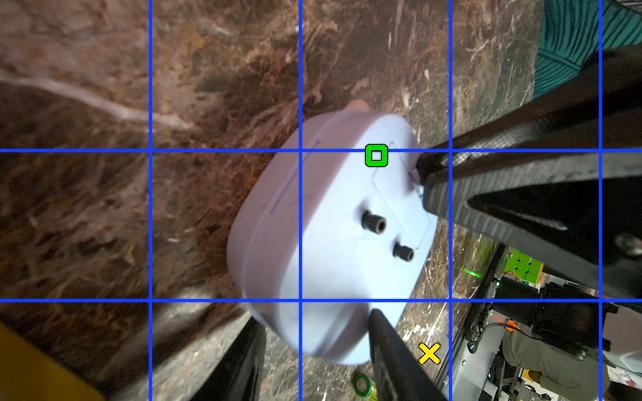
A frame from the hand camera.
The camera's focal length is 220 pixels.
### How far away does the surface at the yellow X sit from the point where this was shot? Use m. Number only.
0.294

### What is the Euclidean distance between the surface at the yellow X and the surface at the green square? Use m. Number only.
0.324

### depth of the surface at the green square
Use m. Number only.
0.081

